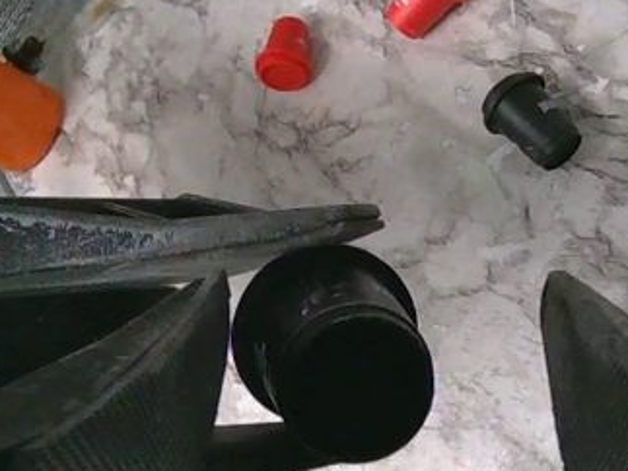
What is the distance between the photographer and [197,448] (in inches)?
5.06

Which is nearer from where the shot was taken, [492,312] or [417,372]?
[417,372]

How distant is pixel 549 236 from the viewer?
35.4 centimetres

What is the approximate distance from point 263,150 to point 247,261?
0.356 metres

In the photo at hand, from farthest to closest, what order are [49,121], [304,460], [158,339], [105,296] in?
1. [49,121]
2. [105,296]
3. [304,460]
4. [158,339]

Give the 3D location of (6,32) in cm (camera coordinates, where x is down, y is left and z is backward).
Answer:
(-19.8, 29.6, -76.4)

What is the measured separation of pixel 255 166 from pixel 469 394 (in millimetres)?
220

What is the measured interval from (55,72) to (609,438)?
698 millimetres

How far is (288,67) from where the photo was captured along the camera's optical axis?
1.570 ft

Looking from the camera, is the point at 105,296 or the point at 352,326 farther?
the point at 105,296

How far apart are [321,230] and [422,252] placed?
0.262m

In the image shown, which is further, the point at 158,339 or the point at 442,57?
the point at 442,57

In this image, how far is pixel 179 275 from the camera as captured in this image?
160 millimetres

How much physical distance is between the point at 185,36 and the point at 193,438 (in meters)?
0.521

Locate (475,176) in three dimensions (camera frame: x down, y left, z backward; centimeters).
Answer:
(-3.1, -8.4, -39.1)

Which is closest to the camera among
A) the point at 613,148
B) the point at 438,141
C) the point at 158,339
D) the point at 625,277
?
the point at 158,339

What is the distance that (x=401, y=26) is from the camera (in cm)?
43.1

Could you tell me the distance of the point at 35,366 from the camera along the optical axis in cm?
18.1

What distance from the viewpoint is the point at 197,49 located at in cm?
58.9

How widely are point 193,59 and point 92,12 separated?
18.0 centimetres

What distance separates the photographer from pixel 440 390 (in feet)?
1.208

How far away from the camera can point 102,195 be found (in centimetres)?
60.7

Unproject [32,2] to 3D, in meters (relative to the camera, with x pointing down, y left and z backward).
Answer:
(-0.221, 0.266, -0.744)
